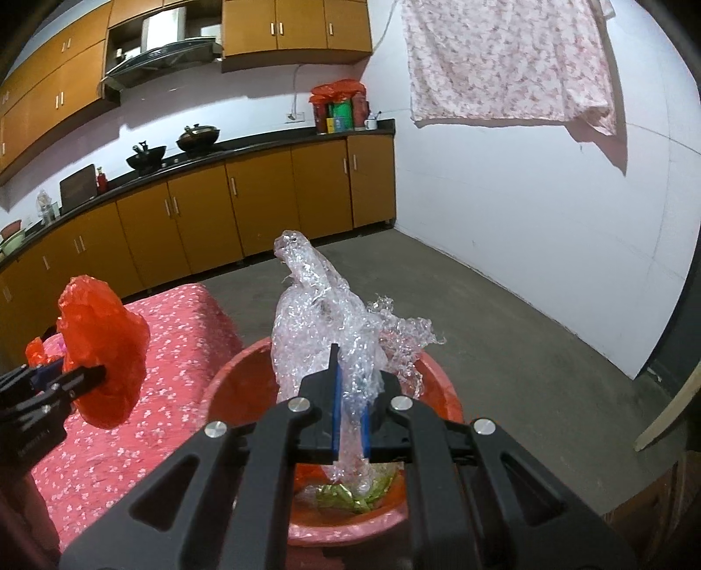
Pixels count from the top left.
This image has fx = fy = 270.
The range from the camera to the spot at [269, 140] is 72.7 inches.
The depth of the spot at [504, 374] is 31.6 inches.
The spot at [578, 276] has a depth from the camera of 32.3 inches.
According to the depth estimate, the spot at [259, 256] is 70.6 inches from the camera.
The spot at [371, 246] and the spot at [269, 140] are 46.4 inches apart.
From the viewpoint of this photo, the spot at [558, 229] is 34.1 inches away.
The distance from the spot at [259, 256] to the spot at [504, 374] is 63.9 inches.
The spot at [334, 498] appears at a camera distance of 11.2 inches.
